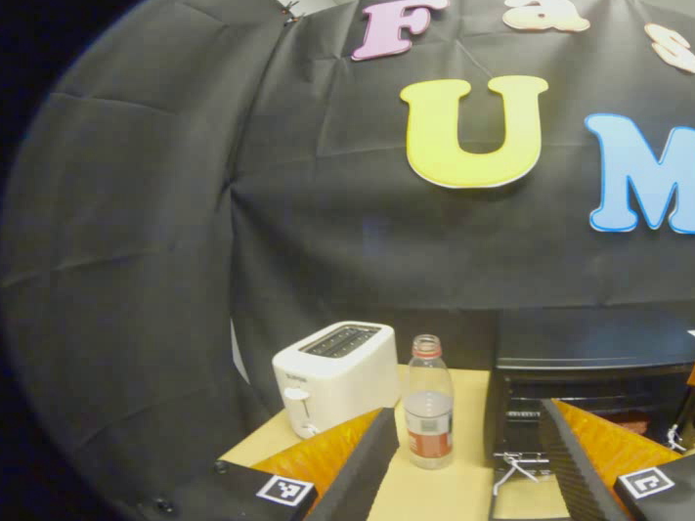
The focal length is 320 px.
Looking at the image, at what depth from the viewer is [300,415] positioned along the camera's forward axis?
0.42m

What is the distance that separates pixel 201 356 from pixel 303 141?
683 mm

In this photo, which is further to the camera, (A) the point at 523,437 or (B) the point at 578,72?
(B) the point at 578,72

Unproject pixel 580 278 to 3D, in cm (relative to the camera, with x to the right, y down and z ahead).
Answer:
(49.1, 4.1, 53.2)

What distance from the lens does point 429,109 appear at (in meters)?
0.66

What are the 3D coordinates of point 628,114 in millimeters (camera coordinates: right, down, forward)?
(613, -426, 439)

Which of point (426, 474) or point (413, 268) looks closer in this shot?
point (426, 474)

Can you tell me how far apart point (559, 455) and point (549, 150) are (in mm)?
694

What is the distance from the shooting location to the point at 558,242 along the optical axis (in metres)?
0.55

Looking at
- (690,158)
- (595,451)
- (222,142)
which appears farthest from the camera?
(222,142)

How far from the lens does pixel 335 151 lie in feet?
2.51

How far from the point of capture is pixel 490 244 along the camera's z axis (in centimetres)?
62.0

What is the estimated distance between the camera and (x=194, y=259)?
2.415 feet

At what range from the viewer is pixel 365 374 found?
1.479 ft

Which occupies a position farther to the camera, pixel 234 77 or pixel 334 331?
pixel 234 77

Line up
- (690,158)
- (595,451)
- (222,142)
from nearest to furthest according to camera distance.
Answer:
(595,451)
(690,158)
(222,142)

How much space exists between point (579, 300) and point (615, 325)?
0.22 metres

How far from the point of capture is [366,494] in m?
0.09

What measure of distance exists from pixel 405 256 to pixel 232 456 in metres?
0.59

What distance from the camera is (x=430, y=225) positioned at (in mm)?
672

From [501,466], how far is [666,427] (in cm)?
24.9

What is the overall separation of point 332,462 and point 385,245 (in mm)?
648

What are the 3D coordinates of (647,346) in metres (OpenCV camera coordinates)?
(0.362, 0.127, 0.240)
